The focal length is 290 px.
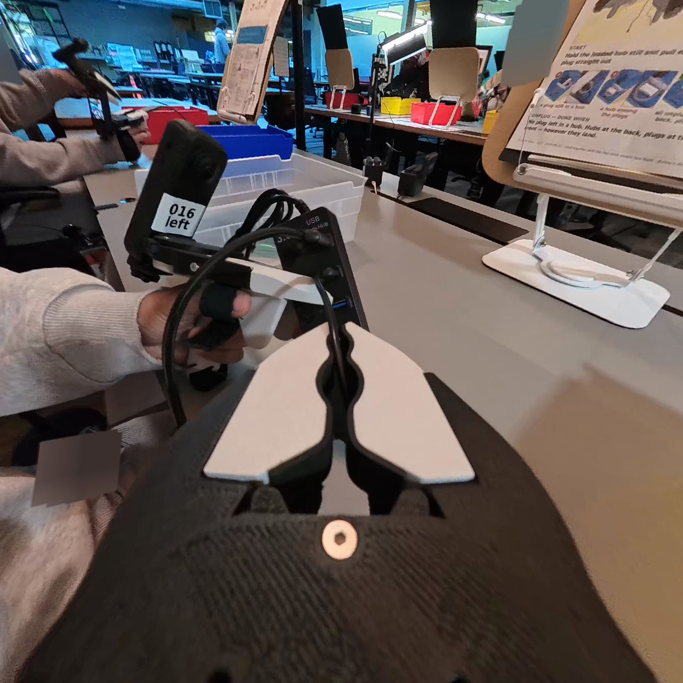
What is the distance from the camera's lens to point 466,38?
1499mm

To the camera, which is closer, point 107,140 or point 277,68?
point 107,140

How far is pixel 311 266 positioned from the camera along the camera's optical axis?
0.659ft

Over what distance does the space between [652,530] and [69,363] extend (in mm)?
441

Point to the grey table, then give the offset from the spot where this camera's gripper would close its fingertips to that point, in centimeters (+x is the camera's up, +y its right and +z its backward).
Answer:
(462,295), offset (5.7, 16.9, -25.4)

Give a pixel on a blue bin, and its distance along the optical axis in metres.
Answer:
[251,140], 0.781 metres

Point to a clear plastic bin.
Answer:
[295, 185]

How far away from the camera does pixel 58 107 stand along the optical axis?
130.1 cm

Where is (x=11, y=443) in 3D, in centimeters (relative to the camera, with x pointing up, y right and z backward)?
(-34.0, -110.4, -95.8)

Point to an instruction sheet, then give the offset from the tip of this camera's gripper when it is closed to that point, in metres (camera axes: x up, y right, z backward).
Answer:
(605,117), offset (0.236, 0.287, -0.166)

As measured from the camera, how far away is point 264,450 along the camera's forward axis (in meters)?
0.070

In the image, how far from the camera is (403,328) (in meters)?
0.343

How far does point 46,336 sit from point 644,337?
60.3cm

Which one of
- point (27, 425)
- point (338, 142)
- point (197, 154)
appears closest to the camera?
point (197, 154)

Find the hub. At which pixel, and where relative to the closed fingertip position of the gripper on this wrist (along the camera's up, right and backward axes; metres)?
(329,258), offset (0.049, -0.008, -0.050)

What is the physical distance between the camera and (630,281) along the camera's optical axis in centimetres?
41.4

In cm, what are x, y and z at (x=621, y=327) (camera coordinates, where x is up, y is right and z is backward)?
(1.7, 35.1, -36.0)

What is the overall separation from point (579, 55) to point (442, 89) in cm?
190.9

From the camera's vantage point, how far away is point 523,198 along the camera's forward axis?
1.838 meters

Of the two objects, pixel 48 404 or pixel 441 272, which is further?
pixel 441 272

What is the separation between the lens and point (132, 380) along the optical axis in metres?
0.719

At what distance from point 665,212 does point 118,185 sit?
101.9 cm
